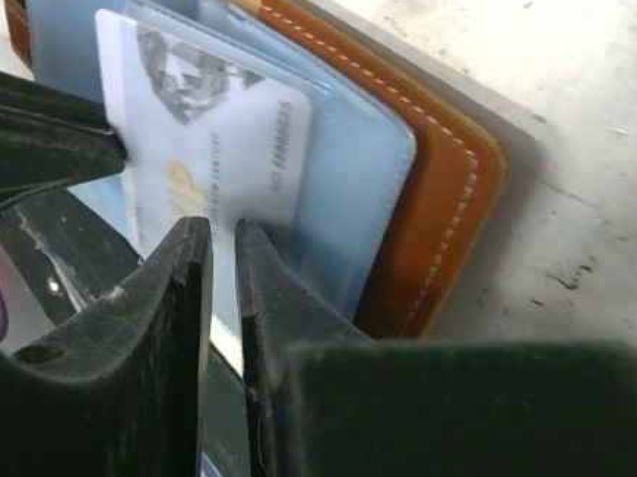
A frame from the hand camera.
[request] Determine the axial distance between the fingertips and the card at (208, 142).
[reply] around 12 mm
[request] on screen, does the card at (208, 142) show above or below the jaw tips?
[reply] above
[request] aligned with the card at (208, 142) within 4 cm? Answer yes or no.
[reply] yes
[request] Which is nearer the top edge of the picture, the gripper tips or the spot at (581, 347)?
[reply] the gripper tips
